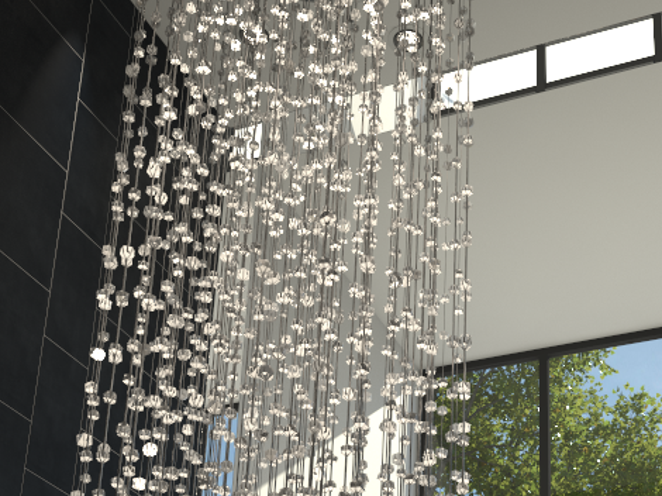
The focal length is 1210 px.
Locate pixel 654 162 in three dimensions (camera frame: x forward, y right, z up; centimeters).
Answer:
(668, 171, 44)

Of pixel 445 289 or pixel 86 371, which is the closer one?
pixel 86 371

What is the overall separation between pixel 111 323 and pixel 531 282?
319 centimetres

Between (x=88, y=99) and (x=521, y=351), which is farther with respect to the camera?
(x=521, y=351)

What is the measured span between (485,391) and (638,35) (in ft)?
9.84

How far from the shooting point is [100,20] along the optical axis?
228 inches

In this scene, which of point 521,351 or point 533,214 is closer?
point 533,214

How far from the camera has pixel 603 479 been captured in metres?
7.54

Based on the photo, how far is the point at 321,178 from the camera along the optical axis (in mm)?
4611

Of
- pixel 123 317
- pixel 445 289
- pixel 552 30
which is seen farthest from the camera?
pixel 445 289

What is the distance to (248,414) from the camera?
4362 millimetres

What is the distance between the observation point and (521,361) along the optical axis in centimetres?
830

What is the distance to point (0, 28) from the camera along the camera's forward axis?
511cm

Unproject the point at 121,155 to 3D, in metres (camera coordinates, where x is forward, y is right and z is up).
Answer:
(4.47, -0.71, 0.29)

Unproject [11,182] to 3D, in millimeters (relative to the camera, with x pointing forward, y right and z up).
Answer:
(4913, -1185, 215)

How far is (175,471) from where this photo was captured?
3476mm

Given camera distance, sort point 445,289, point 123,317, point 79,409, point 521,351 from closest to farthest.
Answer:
1. point 79,409
2. point 123,317
3. point 445,289
4. point 521,351

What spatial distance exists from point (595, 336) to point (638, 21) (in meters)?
2.68

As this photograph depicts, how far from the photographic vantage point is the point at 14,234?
484cm

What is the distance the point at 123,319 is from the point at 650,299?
12.2 feet

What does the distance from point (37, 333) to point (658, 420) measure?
14.1 ft

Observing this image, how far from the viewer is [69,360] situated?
16.2 ft

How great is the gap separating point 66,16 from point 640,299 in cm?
388
